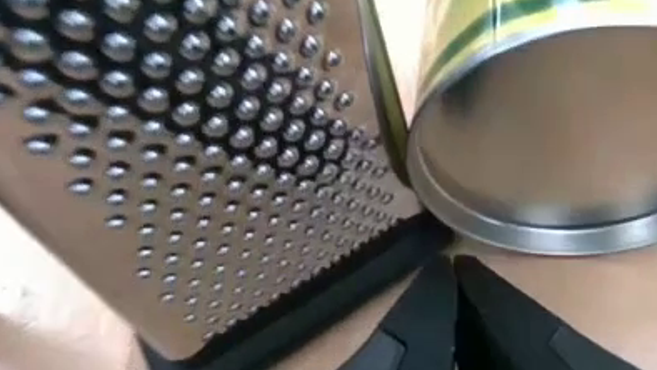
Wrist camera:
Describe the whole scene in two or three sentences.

A shiny metal grater with a black edge lies at an angle across the left and middle of the view. To its right is a metal can with a yellow and green outside, its round end facing the camera. Black gripper parts show at the bottom, and the surface behind is pale and brownish.

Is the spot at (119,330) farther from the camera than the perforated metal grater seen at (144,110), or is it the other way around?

the spot at (119,330)

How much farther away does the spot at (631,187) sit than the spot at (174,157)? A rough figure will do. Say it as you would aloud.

two centimetres

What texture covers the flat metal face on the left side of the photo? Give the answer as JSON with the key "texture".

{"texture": "rows of small raised bumps"}

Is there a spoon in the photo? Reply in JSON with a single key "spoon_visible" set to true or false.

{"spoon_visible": false}

